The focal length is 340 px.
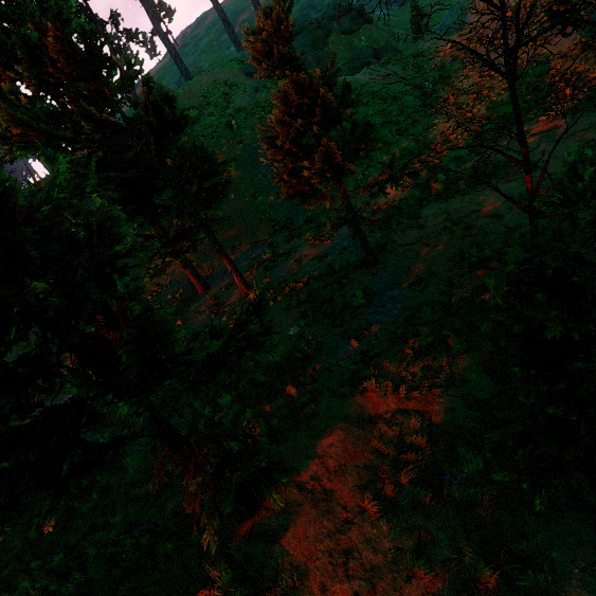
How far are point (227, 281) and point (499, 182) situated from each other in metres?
10.6

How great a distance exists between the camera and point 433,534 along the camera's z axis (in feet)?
12.3

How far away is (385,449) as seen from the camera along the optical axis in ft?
15.6

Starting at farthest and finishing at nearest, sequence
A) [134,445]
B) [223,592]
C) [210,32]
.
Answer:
1. [210,32]
2. [134,445]
3. [223,592]

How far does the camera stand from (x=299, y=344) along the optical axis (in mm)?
6687

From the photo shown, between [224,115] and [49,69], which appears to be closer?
[49,69]

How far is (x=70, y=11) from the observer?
34.1 ft

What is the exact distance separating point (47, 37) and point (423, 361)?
1164cm

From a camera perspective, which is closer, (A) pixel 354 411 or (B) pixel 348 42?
(A) pixel 354 411

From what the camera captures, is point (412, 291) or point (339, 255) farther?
point (339, 255)

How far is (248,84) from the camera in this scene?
2936 cm

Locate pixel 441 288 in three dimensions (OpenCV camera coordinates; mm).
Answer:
(2928, -186, 6788)

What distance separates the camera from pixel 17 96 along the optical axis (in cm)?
1100

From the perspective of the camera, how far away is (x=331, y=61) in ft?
22.6

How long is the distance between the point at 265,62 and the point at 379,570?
27.4 feet

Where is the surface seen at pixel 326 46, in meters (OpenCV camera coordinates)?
(2.79, -24.16, 32.53)

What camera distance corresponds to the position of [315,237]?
541 inches

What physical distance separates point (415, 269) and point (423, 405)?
3.94 m

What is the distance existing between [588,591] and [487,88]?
58.8 feet

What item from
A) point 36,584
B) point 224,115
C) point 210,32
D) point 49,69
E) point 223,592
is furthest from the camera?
point 210,32

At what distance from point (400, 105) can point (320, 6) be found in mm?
38093

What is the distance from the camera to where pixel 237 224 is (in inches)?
713

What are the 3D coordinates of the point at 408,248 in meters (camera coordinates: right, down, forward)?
(3.02, -1.35, 9.18)
